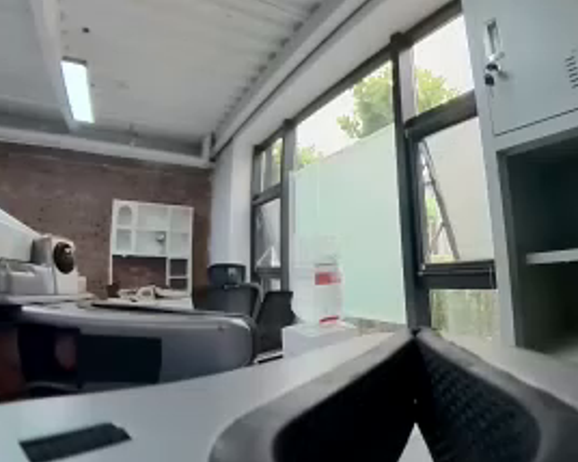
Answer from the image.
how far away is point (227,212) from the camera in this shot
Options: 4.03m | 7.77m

4.03m

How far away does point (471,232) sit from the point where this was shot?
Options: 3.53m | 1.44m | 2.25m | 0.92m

1.44m

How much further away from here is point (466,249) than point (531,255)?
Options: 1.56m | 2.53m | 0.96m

0.96m

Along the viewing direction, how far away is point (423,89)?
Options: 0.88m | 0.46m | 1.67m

1.67m

